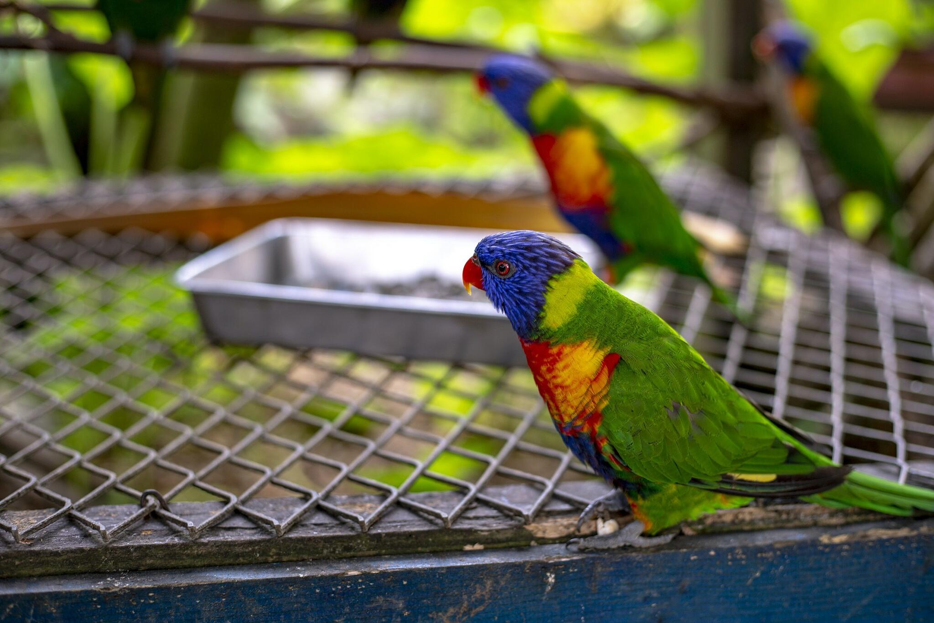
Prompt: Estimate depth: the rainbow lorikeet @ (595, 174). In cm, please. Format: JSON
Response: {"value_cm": 64.9}

